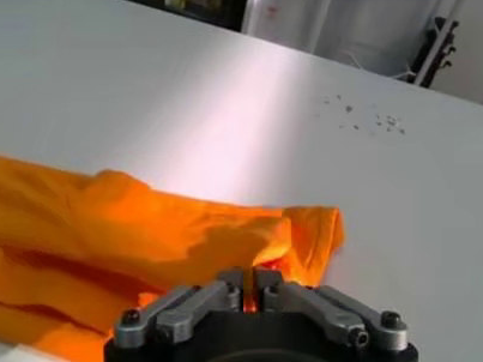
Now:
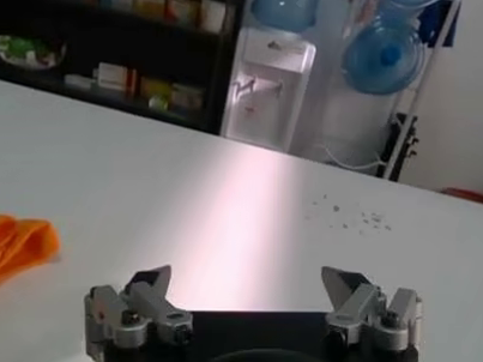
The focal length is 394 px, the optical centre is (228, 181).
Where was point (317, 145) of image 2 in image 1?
[342, 51]
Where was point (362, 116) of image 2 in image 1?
[396, 21]
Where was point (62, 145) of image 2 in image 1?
[61, 33]
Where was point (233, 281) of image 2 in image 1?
[229, 174]
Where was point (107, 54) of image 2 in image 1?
out of view
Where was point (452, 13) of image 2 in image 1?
out of view
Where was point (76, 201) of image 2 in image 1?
[72, 90]
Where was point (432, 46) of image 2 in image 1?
out of view
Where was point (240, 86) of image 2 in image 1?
out of view
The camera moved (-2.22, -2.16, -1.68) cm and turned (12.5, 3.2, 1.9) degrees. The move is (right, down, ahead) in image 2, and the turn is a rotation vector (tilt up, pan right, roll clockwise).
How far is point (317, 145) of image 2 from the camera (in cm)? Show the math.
Match in image 1: (342, 51)
Lens distortion: small
Without the rotation = (342, 51) rotated by (-12.5, -3.2, -1.9) degrees = (311, 139)
Disparity in x = 311 − 317 = -6 px, too small to triangulate
Depth ≈ 195.3 cm
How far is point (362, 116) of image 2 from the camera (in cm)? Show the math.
Match in image 1: (396, 21)
Lens distortion: small
Without the rotation = (396, 21) rotated by (-12.5, -3.2, -1.9) degrees = (358, 112)
Disparity in x = 358 − 362 = -4 px, too small to triangulate
Depth ≈ 188.4 cm
